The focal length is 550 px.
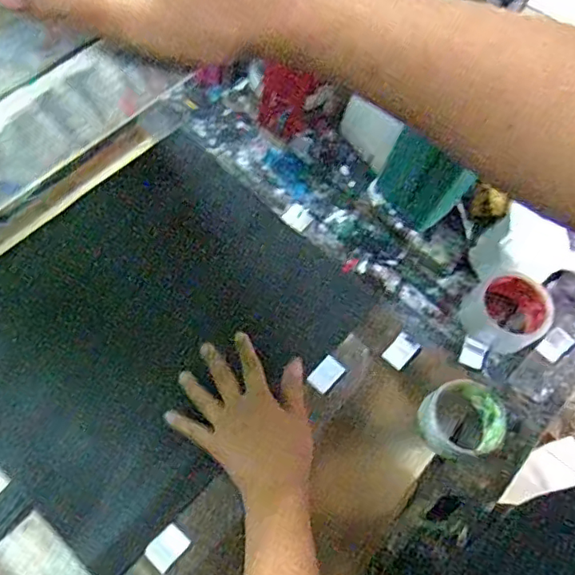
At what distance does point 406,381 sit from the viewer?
67.8 centimetres

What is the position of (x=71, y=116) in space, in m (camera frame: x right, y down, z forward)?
(-0.104, -0.082, 0.258)

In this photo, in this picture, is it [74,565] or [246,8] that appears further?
[74,565]

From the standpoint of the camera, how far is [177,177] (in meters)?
0.744

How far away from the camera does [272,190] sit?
75.1 centimetres

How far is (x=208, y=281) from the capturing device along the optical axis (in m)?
0.694

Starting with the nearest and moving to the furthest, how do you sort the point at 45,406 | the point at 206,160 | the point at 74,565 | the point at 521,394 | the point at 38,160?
the point at 38,160, the point at 74,565, the point at 45,406, the point at 521,394, the point at 206,160

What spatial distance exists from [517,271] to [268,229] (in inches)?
12.60

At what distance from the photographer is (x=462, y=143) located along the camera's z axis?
0.983 ft

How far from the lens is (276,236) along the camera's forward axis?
2.388 feet

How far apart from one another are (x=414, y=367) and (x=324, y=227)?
0.215 metres

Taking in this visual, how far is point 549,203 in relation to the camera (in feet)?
1.016

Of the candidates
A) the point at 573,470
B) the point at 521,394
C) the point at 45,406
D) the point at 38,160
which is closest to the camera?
the point at 38,160

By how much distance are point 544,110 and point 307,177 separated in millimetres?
486

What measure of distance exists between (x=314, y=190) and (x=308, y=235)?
6.8 cm

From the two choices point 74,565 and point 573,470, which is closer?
point 74,565

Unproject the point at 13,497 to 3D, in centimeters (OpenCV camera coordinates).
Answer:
(-28.6, 21.9, 54.9)

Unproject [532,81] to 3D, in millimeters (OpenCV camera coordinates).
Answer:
(120, -101, 282)

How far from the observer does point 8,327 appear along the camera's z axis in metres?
0.630

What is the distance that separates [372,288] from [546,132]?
0.431 metres

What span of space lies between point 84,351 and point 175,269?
15.3cm

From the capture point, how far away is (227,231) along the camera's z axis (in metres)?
0.723
